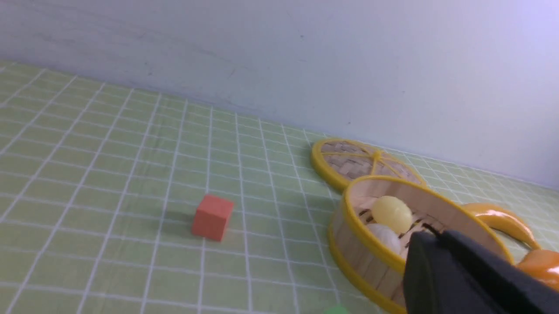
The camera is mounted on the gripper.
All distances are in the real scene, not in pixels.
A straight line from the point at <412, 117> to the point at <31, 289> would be 718 mm long.
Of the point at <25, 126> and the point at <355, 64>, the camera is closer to the point at <25, 126>.
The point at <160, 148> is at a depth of 599 mm.
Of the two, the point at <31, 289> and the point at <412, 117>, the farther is the point at <412, 117>.
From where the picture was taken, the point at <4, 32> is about 640 mm away.
